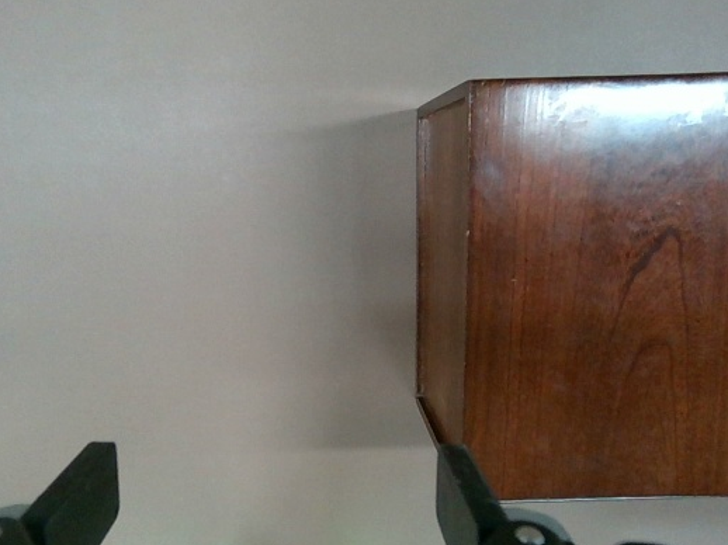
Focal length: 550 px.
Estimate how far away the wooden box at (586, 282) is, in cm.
44.4
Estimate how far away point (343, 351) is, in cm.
65.2
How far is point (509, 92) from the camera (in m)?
0.397
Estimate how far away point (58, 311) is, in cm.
64.6
